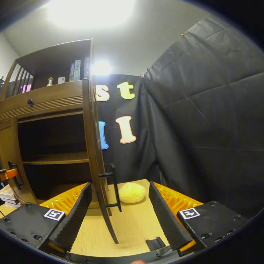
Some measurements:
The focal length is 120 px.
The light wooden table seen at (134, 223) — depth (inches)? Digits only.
16.1
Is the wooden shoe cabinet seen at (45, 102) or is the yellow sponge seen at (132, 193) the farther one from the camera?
yellow sponge
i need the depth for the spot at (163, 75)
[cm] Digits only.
100.9
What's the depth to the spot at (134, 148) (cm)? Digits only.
133.7
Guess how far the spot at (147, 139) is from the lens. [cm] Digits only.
137.3
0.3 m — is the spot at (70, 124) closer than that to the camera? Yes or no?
No
